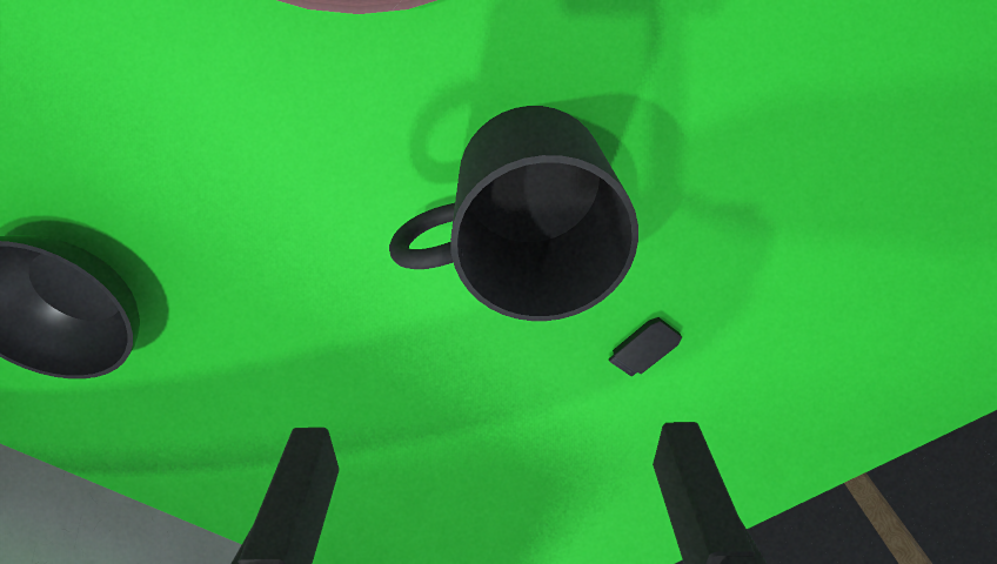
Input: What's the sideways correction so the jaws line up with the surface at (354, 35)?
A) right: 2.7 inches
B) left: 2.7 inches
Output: B
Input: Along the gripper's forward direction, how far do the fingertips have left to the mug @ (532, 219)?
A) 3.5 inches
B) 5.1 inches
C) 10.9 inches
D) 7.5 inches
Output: D
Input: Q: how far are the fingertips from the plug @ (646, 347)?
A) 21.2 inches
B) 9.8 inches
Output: B
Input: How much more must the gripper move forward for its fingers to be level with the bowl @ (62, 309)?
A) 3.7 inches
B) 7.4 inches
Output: B
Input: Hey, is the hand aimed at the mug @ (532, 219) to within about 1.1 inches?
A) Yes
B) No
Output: B
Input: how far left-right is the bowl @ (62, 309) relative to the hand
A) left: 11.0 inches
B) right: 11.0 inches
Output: A
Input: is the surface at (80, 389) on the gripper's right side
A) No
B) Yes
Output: A
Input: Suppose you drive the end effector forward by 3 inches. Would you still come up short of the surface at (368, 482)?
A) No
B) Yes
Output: B
